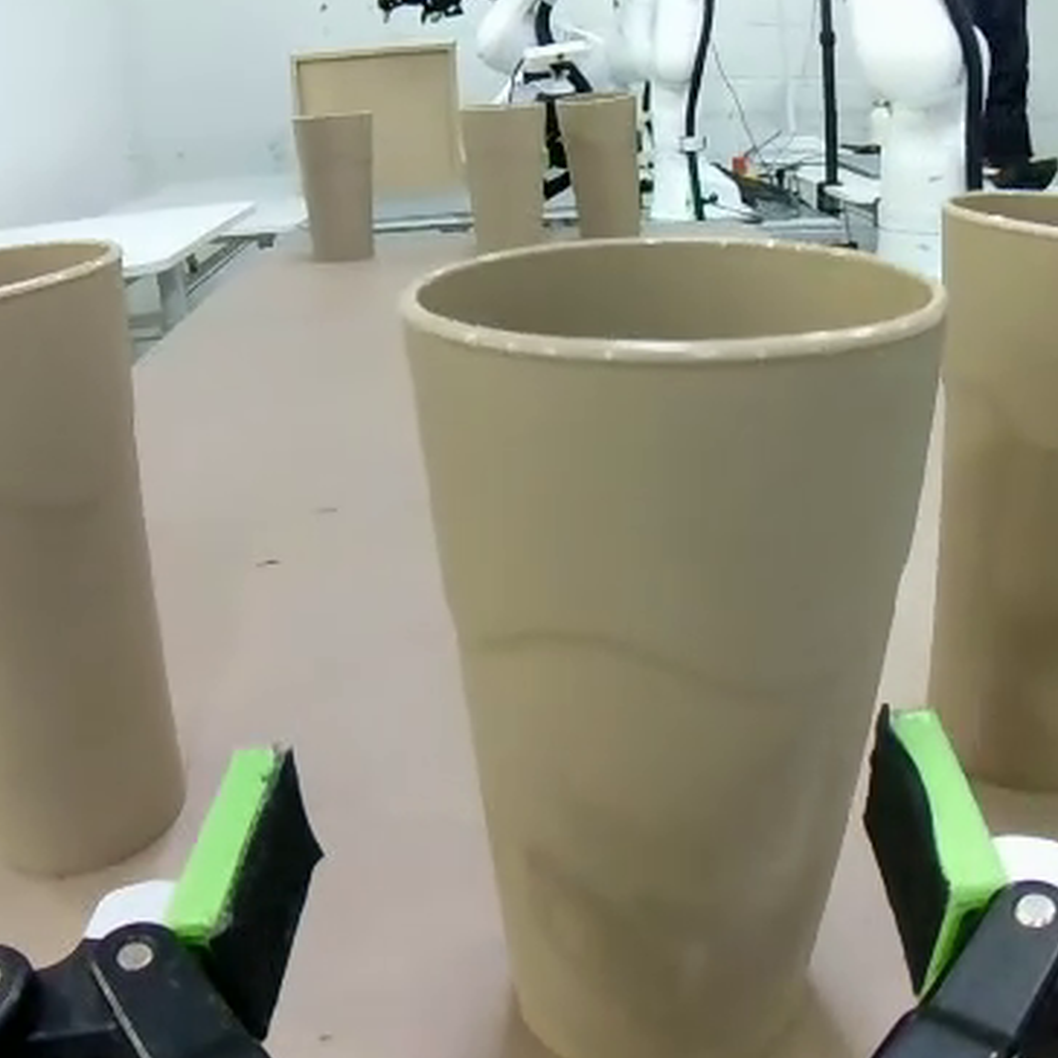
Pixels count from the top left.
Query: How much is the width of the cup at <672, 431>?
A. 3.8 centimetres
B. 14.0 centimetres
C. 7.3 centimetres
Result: C
